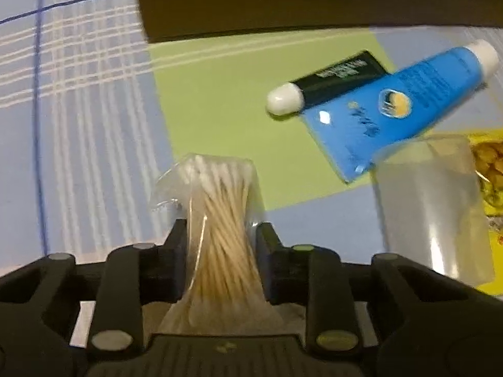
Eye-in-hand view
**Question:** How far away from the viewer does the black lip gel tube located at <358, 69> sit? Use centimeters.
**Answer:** Its depth is about 20.5cm.

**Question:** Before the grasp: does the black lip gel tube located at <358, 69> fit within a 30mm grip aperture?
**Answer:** Yes

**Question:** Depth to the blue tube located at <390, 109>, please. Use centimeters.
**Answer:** Close to 19.0cm.

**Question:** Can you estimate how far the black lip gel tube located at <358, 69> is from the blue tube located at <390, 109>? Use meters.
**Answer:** They're about 0.030m apart.

